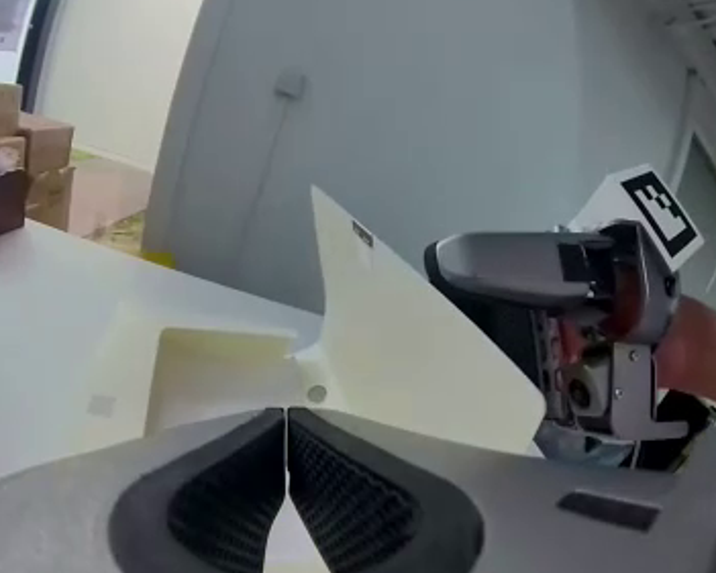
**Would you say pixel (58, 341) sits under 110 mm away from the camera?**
No

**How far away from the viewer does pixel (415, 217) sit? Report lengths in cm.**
112.0 cm

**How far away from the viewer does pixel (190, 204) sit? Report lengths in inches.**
37.1 in

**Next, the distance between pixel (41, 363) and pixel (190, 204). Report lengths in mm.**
847 mm

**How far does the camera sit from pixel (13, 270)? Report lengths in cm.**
28.9 cm

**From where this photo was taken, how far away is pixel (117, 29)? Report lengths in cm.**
81.8 cm

